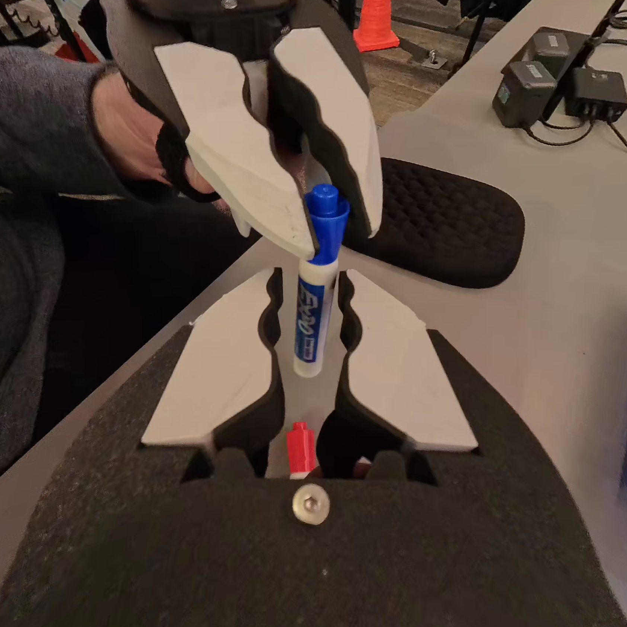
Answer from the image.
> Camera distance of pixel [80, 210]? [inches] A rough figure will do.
13
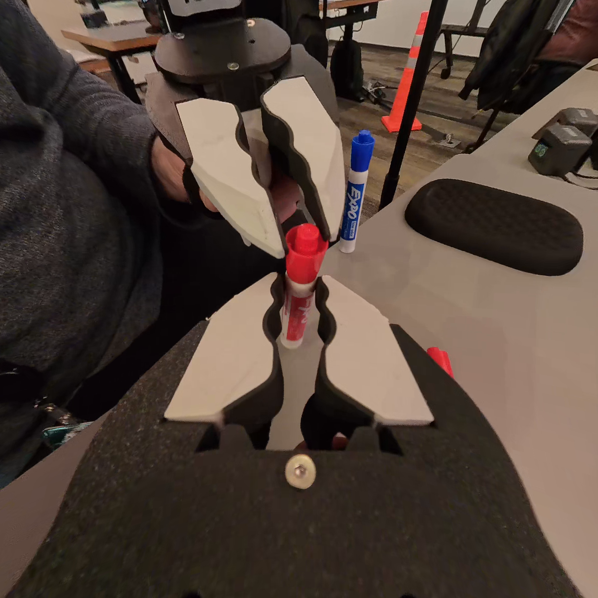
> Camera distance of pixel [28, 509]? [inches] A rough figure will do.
6
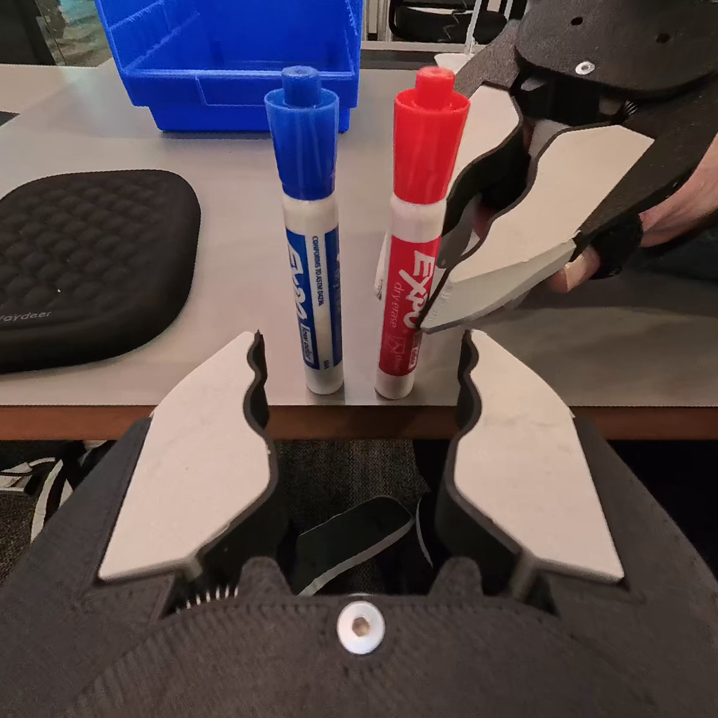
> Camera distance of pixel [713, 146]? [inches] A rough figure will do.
6
